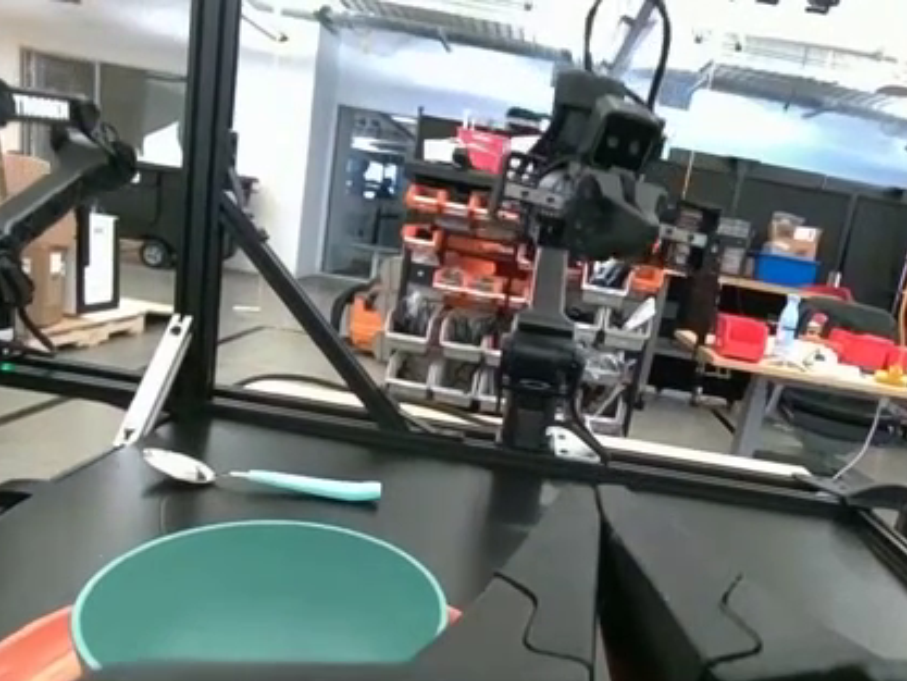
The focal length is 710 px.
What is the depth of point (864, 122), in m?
4.29
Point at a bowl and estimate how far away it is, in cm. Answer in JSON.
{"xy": [262, 590], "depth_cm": 34.6}
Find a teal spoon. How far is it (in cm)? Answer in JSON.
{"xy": [179, 466], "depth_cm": 54.9}
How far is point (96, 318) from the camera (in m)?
3.10
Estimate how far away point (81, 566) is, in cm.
41.5
